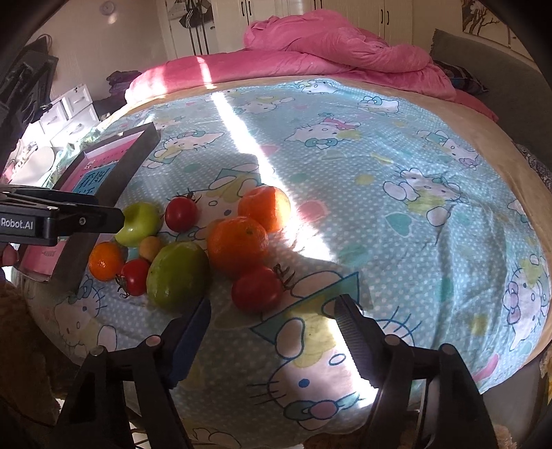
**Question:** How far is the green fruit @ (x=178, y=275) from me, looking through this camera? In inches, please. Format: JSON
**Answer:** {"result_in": 4.7}

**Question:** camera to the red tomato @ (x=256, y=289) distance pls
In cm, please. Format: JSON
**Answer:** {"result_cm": 11.7}

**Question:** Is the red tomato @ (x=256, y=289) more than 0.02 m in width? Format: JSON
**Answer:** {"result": true}

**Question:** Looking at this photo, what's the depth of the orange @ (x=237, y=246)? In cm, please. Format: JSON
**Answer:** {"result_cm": 12.8}

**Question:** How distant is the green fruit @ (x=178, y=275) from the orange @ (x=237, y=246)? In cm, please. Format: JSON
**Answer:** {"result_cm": 4.1}

